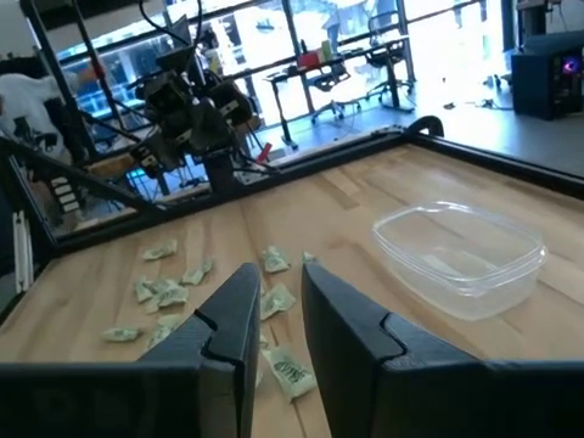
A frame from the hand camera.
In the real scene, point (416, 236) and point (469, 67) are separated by sixteen feet, point to point.
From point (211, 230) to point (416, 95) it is fifteen feet.
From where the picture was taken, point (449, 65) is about fifteen feet away.
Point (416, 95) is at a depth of fifteen feet.
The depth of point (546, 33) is twelve feet.
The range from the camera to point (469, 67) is fifteen feet.
